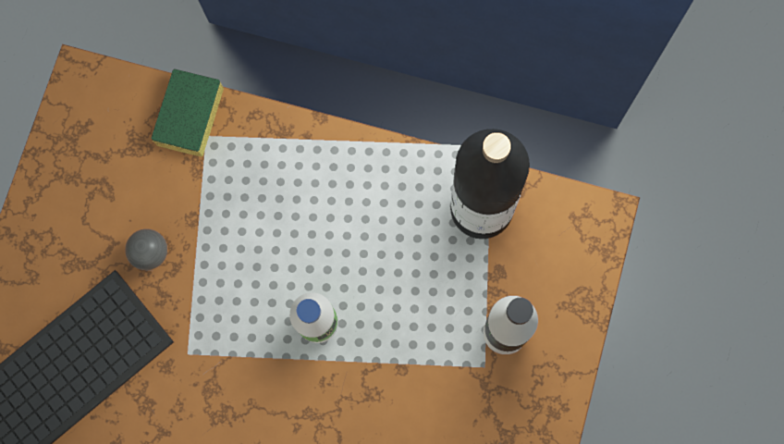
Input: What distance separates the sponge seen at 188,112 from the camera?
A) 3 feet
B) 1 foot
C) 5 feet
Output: C
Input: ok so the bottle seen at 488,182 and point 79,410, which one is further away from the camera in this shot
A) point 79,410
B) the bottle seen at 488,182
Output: A
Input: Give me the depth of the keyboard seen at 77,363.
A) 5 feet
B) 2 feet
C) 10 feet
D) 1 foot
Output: A
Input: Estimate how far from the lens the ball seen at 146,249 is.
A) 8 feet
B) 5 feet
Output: B
